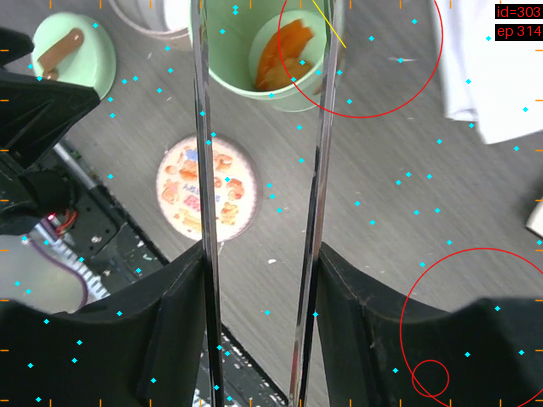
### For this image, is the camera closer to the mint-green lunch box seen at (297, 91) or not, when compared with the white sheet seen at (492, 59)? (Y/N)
Y

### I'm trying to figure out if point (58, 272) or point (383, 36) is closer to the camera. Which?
Point (383, 36)

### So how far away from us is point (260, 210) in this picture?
0.411 m

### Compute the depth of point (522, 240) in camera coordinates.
0.351 m

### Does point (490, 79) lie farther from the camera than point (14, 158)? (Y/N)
Y

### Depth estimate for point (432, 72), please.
0.338 m

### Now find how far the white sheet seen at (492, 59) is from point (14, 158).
0.406 m

